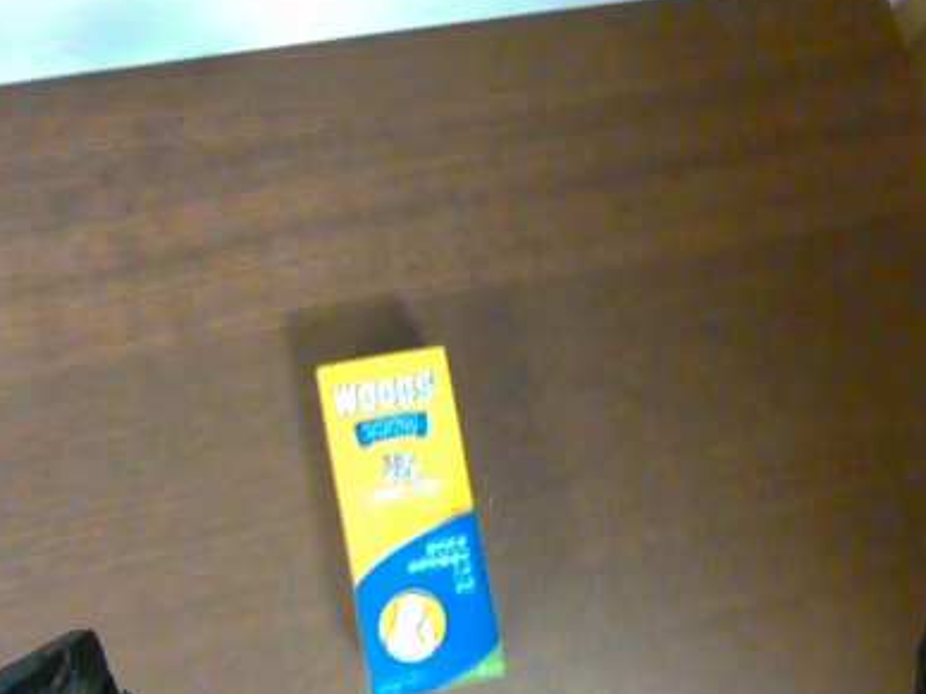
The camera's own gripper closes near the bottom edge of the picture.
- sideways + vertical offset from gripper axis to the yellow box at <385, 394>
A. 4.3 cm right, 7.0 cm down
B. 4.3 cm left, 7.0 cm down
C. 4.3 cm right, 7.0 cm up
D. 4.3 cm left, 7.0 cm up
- B
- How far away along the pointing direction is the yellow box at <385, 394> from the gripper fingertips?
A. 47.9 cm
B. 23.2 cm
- B
